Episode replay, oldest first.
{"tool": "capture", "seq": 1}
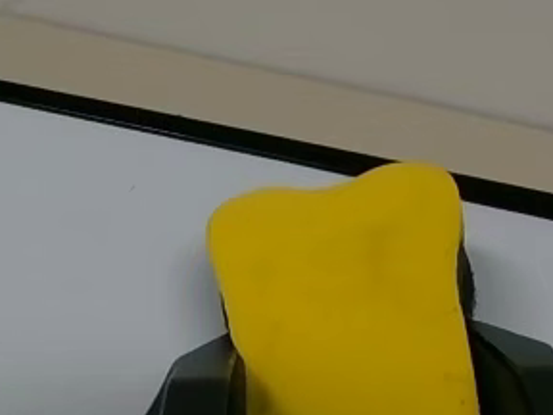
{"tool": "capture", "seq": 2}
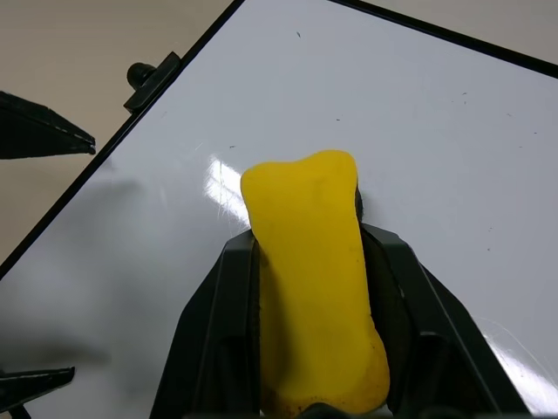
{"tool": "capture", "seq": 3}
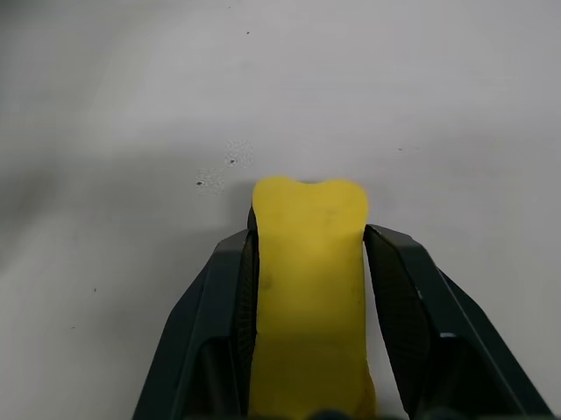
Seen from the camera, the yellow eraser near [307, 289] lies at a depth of 3.4 inches.
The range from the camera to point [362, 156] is 5.0 inches.
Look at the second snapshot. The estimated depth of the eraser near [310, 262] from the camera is 3.3 inches.
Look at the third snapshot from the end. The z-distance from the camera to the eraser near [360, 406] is 3.2 inches.
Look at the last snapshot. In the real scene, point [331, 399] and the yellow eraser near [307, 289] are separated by 1.0 inches, point to point.
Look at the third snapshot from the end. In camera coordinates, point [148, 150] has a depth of 5.4 inches.
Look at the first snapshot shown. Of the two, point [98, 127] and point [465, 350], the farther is point [98, 127].
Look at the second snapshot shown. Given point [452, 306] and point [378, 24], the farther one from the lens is point [378, 24].
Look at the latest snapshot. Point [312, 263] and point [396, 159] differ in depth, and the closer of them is point [312, 263].
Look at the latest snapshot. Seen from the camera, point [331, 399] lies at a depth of 3.0 inches.
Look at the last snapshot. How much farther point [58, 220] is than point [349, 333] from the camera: 1.2 inches.
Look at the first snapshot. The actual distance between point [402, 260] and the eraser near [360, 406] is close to 0.8 inches.
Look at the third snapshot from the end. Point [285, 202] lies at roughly 4.3 inches from the camera.
